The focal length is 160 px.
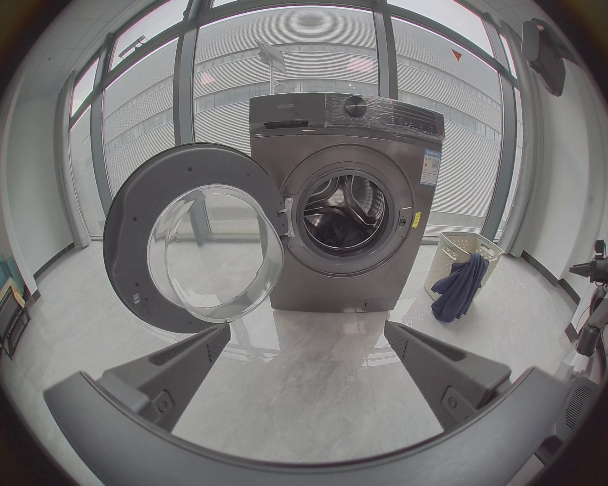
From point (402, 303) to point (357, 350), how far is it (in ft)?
1.260

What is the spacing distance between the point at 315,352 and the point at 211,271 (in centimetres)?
50.2

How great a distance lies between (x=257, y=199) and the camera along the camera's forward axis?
1.275 ft

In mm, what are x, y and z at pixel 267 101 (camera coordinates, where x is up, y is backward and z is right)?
(387, -359, -98)

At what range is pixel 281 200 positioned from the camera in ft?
1.475

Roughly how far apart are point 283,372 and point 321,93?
0.892m

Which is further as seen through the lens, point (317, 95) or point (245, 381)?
point (245, 381)

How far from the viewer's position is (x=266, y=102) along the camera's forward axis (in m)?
0.359

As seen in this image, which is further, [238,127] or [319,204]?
[238,127]

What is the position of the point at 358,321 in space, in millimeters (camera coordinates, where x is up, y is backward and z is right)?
(-362, -696, 254)

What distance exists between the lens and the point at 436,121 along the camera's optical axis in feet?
1.094

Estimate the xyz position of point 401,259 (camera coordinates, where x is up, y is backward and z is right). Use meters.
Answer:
(-0.062, -0.568, 0.370)

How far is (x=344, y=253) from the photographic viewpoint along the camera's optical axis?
61.4cm

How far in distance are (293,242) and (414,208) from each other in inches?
16.86

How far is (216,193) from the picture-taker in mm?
302

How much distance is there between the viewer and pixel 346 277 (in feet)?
2.039

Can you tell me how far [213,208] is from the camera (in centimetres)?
30.4

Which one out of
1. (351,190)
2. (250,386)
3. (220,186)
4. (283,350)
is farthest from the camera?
(351,190)

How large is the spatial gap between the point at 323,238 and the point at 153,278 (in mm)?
633

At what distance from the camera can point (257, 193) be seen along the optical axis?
384 mm

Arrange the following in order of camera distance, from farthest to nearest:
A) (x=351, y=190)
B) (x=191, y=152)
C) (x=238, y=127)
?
(x=238, y=127) > (x=351, y=190) > (x=191, y=152)

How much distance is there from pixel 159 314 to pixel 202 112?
4.775ft

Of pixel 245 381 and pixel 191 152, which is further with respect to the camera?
pixel 245 381
